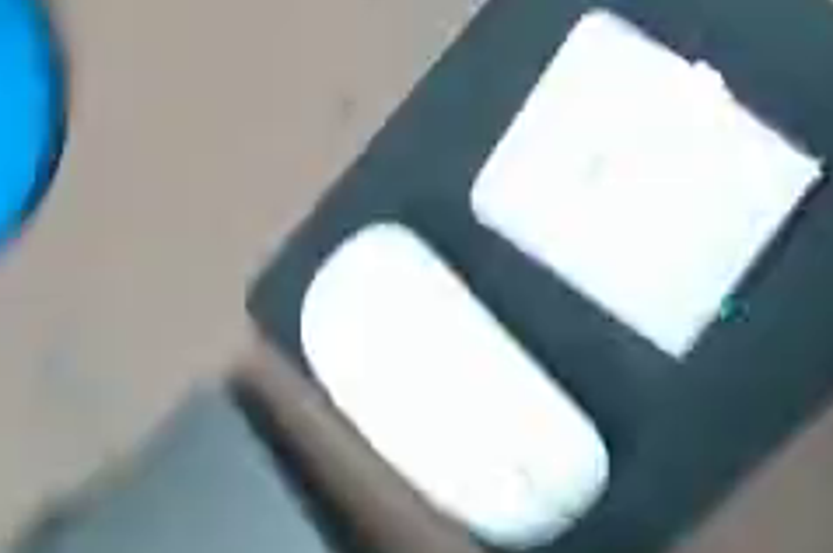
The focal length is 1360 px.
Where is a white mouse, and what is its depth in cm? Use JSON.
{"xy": [411, 358], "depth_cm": 43.2}
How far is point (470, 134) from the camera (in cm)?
43.7
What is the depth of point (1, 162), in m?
0.472
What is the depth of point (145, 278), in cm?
47.9
